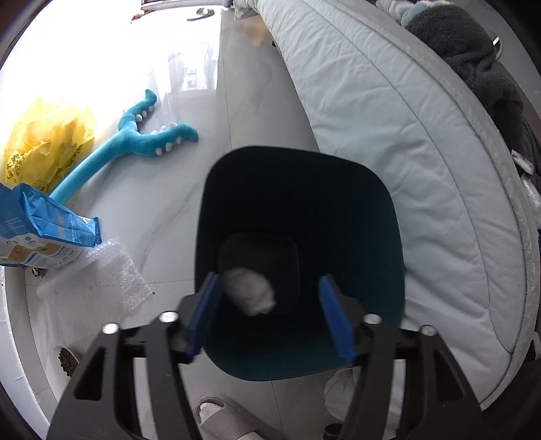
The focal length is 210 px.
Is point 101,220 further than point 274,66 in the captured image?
No

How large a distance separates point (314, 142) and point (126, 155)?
1.794 ft

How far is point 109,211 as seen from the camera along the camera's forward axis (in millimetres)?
390

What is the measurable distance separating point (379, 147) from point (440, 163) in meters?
0.084

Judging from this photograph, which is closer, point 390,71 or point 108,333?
point 108,333

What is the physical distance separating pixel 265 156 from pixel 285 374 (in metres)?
0.206

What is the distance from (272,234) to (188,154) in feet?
0.971

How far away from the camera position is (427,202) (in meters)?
0.173

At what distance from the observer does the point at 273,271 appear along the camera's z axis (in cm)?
41.7

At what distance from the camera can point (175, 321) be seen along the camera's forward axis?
72 millimetres

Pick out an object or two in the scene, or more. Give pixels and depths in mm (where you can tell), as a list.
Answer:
- blue plush toy (135, 141): 413 mm
- blue packet (41, 229)
- grey bed (389, 118): 198 mm
- slipper (227, 420)
- yellow bag (44, 135)
- white crumpled tissue (249, 293)

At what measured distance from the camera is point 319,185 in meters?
0.257

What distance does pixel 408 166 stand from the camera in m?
0.190

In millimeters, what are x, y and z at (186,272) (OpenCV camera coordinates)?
(-174, 101, 406)

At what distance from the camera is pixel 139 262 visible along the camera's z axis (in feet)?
1.254

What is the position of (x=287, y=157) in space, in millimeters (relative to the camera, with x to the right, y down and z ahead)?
(19, -68, 207)

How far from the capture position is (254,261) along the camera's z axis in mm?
413

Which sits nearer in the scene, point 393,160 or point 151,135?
point 393,160
